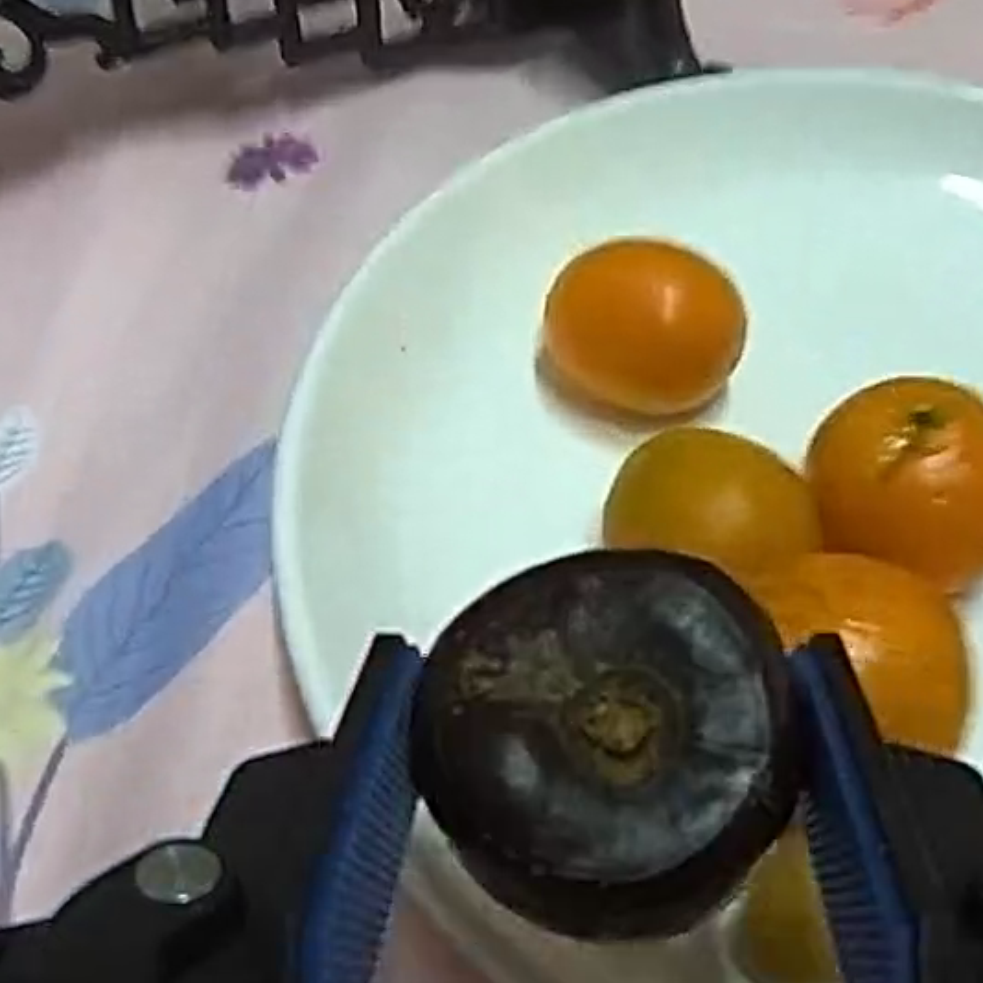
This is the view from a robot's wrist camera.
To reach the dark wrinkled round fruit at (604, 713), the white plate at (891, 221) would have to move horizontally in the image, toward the left.
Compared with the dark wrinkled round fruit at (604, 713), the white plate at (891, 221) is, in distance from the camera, farther.
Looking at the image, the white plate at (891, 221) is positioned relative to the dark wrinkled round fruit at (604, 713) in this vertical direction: up.
